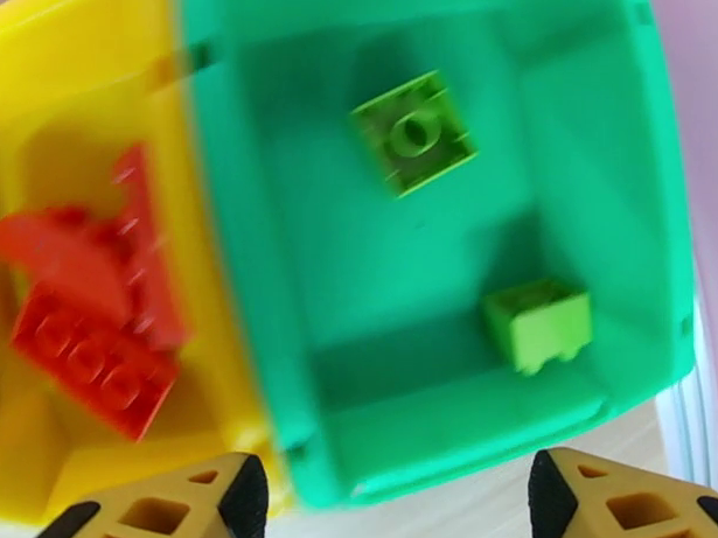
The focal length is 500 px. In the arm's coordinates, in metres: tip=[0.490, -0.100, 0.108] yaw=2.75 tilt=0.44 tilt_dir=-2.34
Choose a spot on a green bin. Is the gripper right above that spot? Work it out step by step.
Green bin: at (611, 159)
Spot straight below the gripper: (353, 349)
Gap right in the picture ~ 0.073 m
Gap up in the picture ~ 0.069 m
Picture right, in the arm's axes = (cos(yaw), sin(yaw)) = (cos(2.75), sin(2.75)) = (-0.924, 0.382)
Picture up, in the arm's axes = (-sin(yaw), cos(yaw)) = (-0.382, -0.924)
Move = gap right * picture right + gap up * picture up = 0.073 * (-0.924, 0.382) + 0.069 * (-0.382, -0.924) = (-0.094, -0.036) m
Target = tip + move = (0.490, -0.100) + (-0.094, -0.036) = (0.396, -0.136) m
Length of the move = sqrt((-0.094)**2 + (-0.036)**2) = 0.101 m
Lined up (within 0.02 m)? 0.101 >= 0.02, so no
